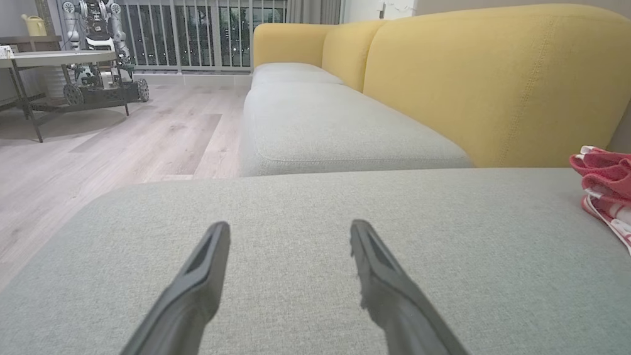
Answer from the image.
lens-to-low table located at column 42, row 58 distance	1.61 metres
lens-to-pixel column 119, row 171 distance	1.37 metres
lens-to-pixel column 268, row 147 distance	0.74 metres
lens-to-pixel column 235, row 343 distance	0.22 metres
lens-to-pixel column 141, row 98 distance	2.74 metres
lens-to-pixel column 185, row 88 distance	3.47 metres
